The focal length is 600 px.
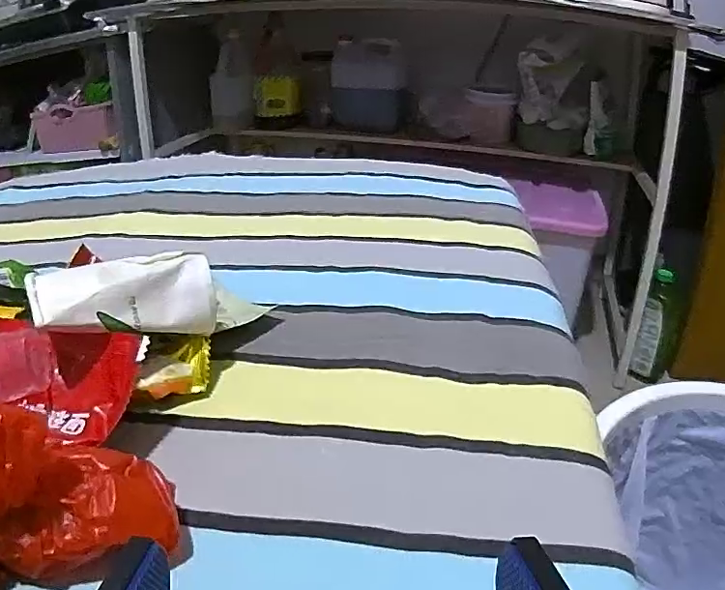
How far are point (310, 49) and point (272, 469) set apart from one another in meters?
1.324

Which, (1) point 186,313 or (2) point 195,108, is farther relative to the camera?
(2) point 195,108

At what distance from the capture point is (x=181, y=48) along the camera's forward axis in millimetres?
1267

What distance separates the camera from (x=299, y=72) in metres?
1.358

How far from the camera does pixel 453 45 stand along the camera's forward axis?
4.441ft

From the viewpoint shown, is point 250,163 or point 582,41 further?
point 582,41

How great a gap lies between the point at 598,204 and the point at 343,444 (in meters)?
1.058

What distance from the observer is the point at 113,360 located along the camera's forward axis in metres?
0.217

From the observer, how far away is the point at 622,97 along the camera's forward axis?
4.084 feet

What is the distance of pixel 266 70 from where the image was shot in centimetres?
134.2

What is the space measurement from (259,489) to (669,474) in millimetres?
298

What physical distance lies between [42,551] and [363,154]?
1.315 metres

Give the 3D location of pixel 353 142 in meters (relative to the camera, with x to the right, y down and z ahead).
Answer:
(-0.019, -0.366, 1.394)

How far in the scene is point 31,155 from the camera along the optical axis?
1.226 m

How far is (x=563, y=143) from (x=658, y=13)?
44.6 centimetres

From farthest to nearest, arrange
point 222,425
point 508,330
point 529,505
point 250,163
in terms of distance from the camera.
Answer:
point 250,163
point 508,330
point 222,425
point 529,505

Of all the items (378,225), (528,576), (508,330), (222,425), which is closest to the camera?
(528,576)

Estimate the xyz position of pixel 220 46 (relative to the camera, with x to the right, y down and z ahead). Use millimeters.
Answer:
(-346, -646, 1404)

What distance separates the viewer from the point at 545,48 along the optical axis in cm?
106.9

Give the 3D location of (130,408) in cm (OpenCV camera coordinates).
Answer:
(-10.4, 4.9, 24.9)

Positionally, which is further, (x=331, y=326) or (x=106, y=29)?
(x=106, y=29)

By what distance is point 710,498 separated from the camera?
0.359 m

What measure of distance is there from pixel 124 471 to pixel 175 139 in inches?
49.09
